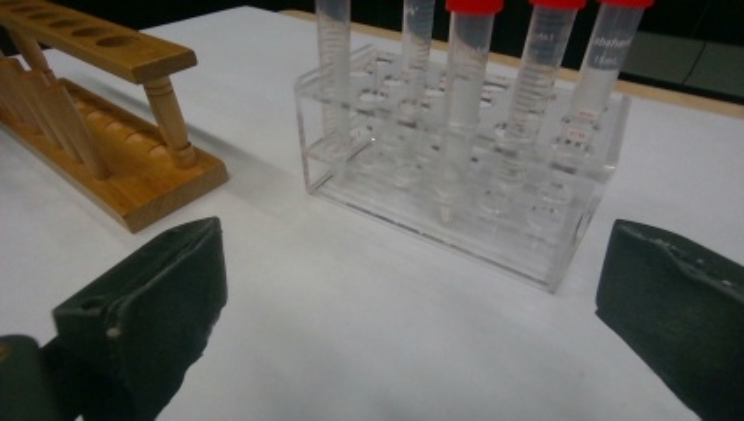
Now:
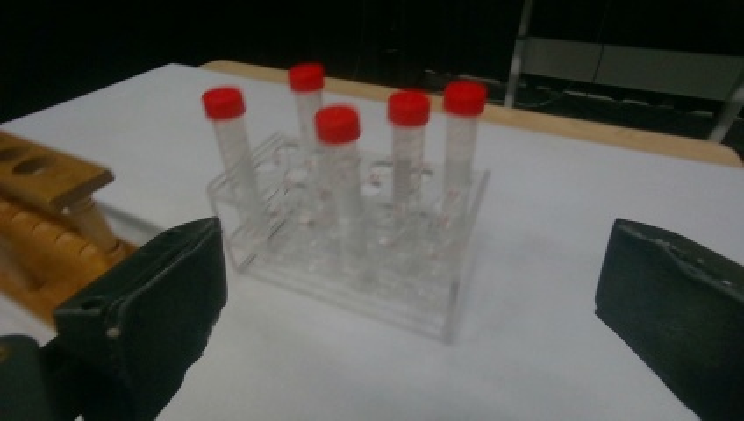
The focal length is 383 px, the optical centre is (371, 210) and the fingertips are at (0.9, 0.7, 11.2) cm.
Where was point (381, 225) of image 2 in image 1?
[489, 146]
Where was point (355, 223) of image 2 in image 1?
[467, 130]
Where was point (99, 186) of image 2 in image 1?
[180, 68]
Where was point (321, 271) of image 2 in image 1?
[406, 198]
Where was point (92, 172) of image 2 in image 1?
[175, 51]
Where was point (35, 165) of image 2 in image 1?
[119, 42]
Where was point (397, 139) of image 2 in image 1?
[537, 25]
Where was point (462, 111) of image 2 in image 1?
out of view
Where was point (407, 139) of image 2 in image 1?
[550, 27]
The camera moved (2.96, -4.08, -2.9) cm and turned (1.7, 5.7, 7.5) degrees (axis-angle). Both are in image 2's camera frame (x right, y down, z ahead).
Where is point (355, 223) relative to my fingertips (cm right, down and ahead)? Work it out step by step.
In image 1: (467, 130)
Lens distortion: small
With the camera's turn undone = (467, 130) rotated by (-1.7, -5.7, -7.5) degrees = (417, 134)
Shift in y = 134 - 223 = -89 px
Pixels from centre = 134 - 210 = -76 px
Depth = (focal length · move down - pixels from centre · move ahead) / shift = (383 · (-4.08) - (-76) · (-2.9)) / (-89) = (-1562.64 - 220.4) / (-89) = -1783.04 / (-89) = 20.0 cm
Right of the camera = (x - centre x) · depth / focal length = (355 - 371) · 20.0 / 383 = -0.8 cm
Down from the camera = (y - centre y) · depth / focal length = (223 - 210) · 20.0 / 383 = 0.7 cm
From the fingertips = (right, down, depth) - fingertips = (-0.8, 0.7, 20.0) - (0.9, 0.7, 11.2) = (-1.7, 0.0, 8.8) cm
Between the fingers? no
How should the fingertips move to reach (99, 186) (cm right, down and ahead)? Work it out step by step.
In image 1: (180, 68)
Lens distortion: small
With the camera's turn undone = (180, 68) rotated by (-1.7, -5.7, -7.5) degrees = (115, 103)
Shift in y = 103 - 186 = -83 px
Pixels from centre = 103 - 210 = -107 px
Depth = (focal length · move down - pixels from centre · move ahead) / shift = (383 · (-4.08) - (-107) · (-2.9)) / (-83) = (-1562.64 - 310.3) / (-83) = -1872.94 / (-83) = 22.6 cm
Right of the camera ≈ -16.3 cm
Down from the camera ≈ -1.4 cm
From the fingertips = (right, down, depth) - fingertips = (-16.3, -1.4, 22.6) - (0.9, 0.7, 11.2) = (-17.2, -2.1, 11.4) cm
Between the fingers? no
